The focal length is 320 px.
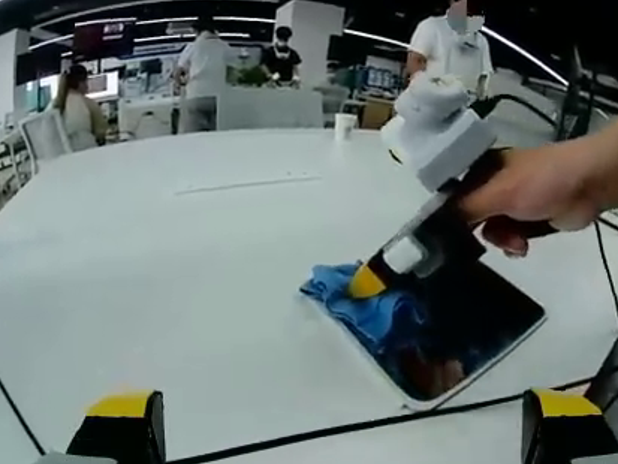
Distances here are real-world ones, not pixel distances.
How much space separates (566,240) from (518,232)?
48.2 centimetres

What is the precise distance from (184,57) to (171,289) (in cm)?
248.6

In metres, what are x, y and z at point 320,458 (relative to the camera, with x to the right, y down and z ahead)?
(0.004, 0.145, 0.167)

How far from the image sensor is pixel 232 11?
14.263 feet

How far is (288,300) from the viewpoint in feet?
1.023

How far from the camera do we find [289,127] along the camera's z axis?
4.135 ft

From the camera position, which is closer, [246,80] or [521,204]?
[521,204]

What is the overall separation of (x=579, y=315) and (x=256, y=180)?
24.08 inches

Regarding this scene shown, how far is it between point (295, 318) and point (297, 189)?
1.173 feet

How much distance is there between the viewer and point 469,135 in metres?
0.187

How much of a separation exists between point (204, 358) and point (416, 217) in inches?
8.06

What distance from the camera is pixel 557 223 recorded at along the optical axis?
17.8 cm

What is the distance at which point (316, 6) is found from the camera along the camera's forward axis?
3.925 metres

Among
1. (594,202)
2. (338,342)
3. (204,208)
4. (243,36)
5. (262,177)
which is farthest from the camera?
(243,36)

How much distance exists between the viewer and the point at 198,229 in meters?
0.441

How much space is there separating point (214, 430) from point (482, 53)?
2103mm

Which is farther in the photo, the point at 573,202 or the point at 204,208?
the point at 204,208

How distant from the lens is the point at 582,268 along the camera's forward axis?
15.90 inches

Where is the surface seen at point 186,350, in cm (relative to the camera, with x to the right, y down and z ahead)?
(-10.8, 9.8, 24.4)

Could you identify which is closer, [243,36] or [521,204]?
[521,204]

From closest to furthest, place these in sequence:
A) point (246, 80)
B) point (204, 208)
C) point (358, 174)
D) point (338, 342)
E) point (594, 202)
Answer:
point (594, 202) → point (338, 342) → point (204, 208) → point (358, 174) → point (246, 80)

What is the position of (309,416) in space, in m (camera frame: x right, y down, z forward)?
(-0.003, 0.129, 0.196)

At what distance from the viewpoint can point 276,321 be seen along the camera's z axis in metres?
0.284
